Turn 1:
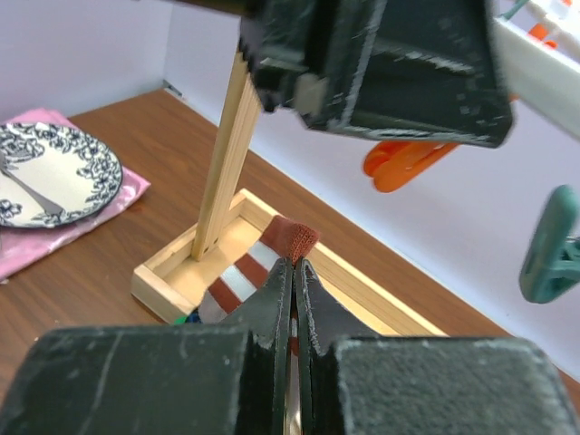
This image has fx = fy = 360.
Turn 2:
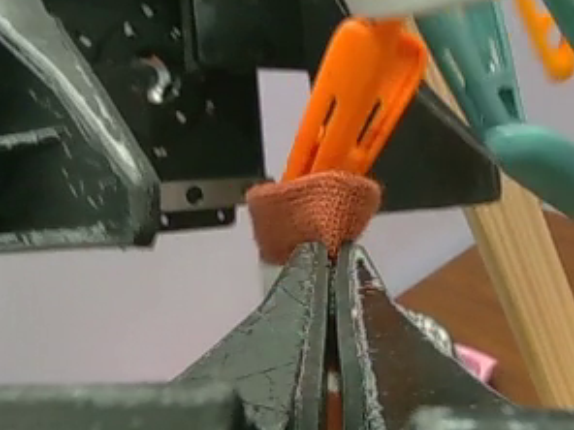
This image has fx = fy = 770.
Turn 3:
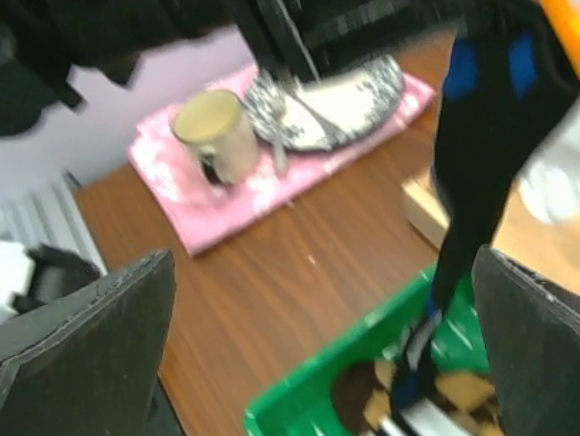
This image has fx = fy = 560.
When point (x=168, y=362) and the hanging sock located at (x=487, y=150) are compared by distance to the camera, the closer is the hanging sock located at (x=487, y=150).
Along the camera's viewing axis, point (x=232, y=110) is 66.0 cm out.
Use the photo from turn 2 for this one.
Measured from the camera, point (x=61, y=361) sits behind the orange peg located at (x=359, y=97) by 63.5 cm.
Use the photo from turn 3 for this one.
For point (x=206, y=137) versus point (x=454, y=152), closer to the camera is point (x=454, y=152).
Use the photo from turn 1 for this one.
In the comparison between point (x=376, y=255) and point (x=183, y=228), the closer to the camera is point (x=183, y=228).
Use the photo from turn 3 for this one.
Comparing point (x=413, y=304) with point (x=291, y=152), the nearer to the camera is point (x=413, y=304).
